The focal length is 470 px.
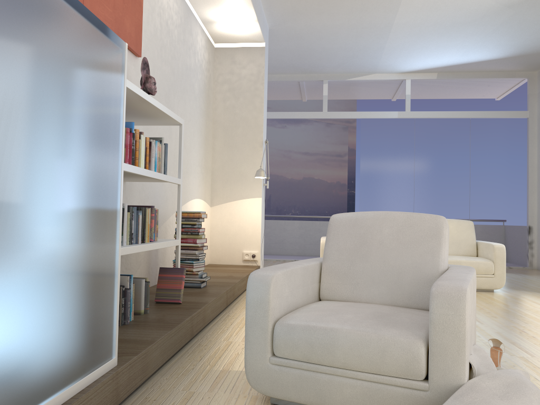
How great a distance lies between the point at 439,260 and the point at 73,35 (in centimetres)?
186

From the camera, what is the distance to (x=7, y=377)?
130 cm

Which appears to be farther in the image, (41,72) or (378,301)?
(378,301)

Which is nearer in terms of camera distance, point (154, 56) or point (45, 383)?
point (45, 383)

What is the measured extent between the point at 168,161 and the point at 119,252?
9.08ft

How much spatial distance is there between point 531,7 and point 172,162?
195 inches

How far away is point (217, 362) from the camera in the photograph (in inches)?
103

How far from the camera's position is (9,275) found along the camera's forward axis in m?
1.31

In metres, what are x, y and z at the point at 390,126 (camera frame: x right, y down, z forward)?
(2.26, -1.42, 8.79)

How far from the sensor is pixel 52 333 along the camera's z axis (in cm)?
152

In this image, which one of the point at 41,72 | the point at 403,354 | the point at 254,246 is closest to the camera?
the point at 41,72

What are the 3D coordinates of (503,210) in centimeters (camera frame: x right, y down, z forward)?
(425, 14, 851)

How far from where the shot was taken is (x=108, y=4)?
10.7 feet

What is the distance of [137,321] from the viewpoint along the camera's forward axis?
2.83m

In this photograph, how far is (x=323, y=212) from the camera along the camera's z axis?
1526cm

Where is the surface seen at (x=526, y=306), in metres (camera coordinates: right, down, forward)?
(2.51, 1.02, 4.58)

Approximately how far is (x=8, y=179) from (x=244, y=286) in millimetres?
3944

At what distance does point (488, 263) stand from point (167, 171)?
12.5 ft

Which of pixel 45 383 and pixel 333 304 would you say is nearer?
pixel 45 383

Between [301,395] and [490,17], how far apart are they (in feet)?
20.2

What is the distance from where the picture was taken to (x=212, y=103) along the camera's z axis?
6449 millimetres

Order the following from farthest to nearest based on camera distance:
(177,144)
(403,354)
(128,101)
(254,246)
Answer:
(254,246)
(177,144)
(128,101)
(403,354)

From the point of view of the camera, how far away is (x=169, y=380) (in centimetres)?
230
